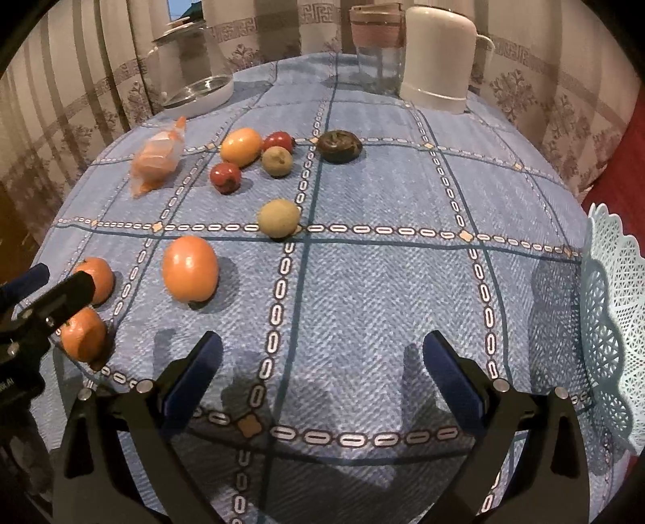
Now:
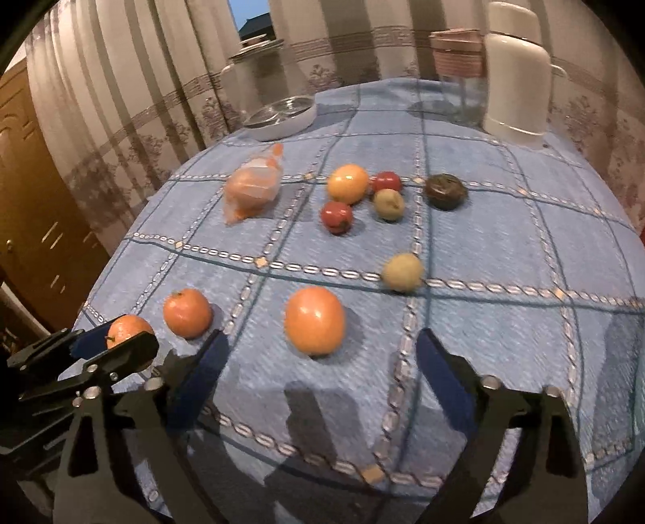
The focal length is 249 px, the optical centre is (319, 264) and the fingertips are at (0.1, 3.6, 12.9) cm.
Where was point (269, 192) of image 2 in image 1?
[168, 162]
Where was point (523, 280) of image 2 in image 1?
[419, 222]
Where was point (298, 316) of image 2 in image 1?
[171, 267]
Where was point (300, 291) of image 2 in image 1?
[174, 241]
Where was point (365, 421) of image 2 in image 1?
[239, 368]
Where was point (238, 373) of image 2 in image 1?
[130, 330]
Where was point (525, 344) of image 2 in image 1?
[421, 285]
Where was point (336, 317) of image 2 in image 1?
[205, 264]
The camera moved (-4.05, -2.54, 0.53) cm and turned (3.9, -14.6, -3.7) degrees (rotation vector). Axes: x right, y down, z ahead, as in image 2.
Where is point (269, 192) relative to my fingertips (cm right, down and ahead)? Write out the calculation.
Match in image 1: (168, 162)
Lens distortion: too large to triangulate
Estimated depth: about 23.9 cm
Right of the camera: about -5.1 cm
Down from the camera: about -7.2 cm
From the fingertips = (right, down, depth) - fingertips = (-5.1, -7.2, 23.9) - (0.1, 3.6, 12.9) = (-5.2, -10.8, 11.0) cm
If I closed now, would that point be between the fingertips? no
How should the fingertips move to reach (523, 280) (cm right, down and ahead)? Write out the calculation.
Match in image 1: (419, 222)
Lens distortion: too large to triangulate
Estimated depth: about 14.1 cm
Right of the camera: about 15.5 cm
Down from the camera: about 1.2 cm
From the fingertips = (right, down, depth) - fingertips = (15.5, 1.2, 14.1) - (0.1, 3.6, 12.9) = (15.4, -2.4, 1.2) cm
If I closed now, would that point be between the fingertips? no
